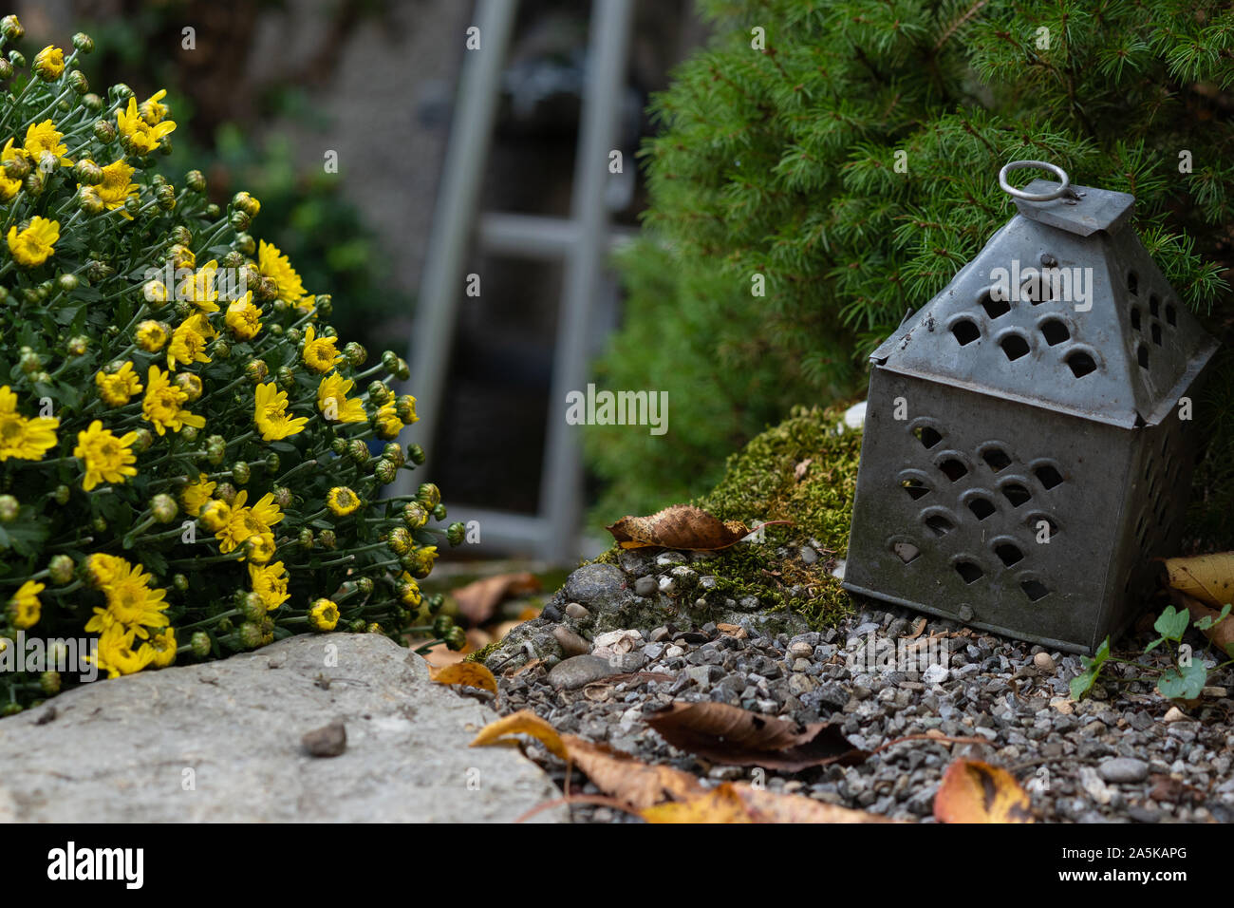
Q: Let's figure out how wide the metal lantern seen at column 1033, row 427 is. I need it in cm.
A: 13.2 centimetres.
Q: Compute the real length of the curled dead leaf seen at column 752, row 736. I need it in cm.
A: 7.9 centimetres.
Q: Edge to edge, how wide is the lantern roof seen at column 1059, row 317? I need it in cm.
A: 11.4 centimetres.
